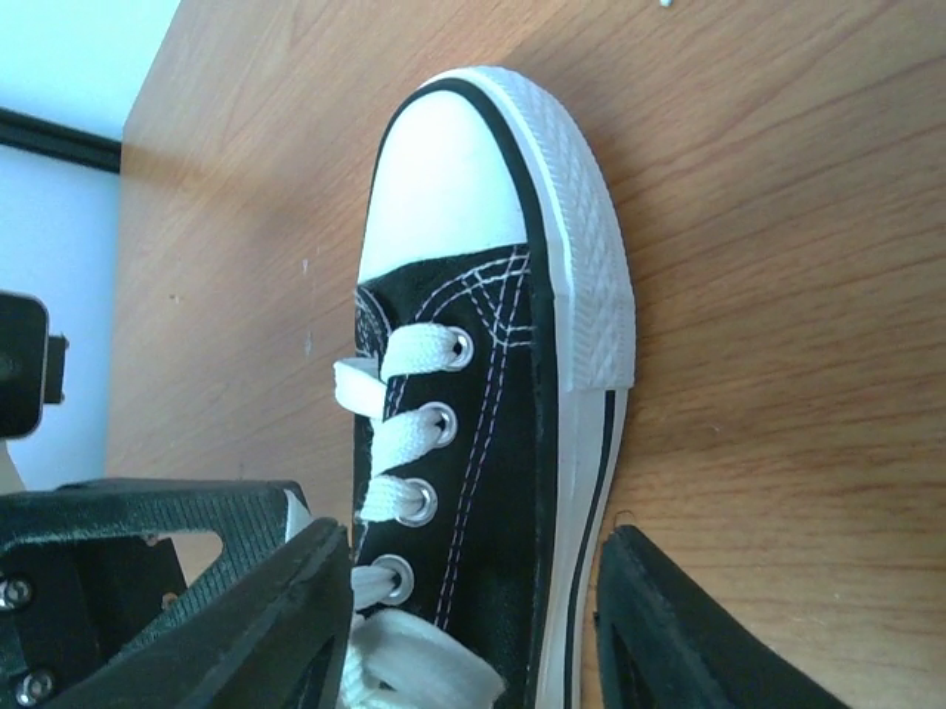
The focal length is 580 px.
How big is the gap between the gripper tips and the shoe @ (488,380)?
Approximately 4.2 cm
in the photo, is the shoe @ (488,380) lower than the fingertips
No
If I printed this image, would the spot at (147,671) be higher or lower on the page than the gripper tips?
Lower
